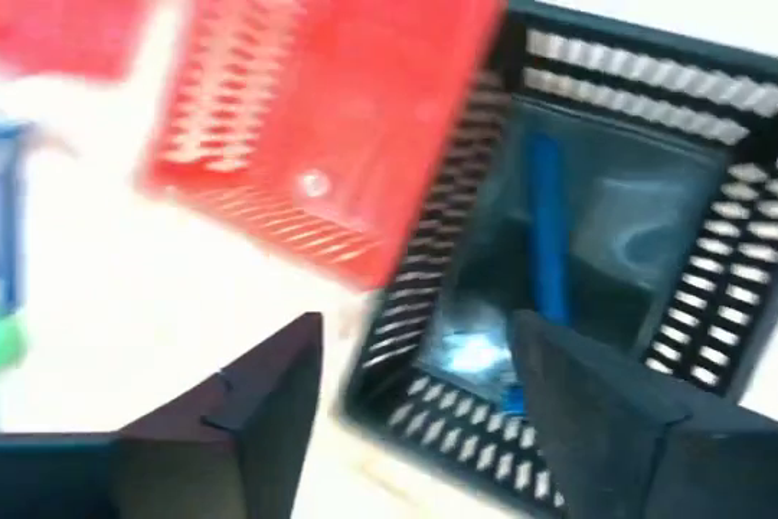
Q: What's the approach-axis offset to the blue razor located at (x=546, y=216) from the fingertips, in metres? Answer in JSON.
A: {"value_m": 0.086}
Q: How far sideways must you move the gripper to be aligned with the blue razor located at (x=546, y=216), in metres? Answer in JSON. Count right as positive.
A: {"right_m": 0.055}
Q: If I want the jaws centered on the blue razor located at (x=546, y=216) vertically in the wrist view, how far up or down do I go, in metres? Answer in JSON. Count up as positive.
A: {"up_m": 0.005}
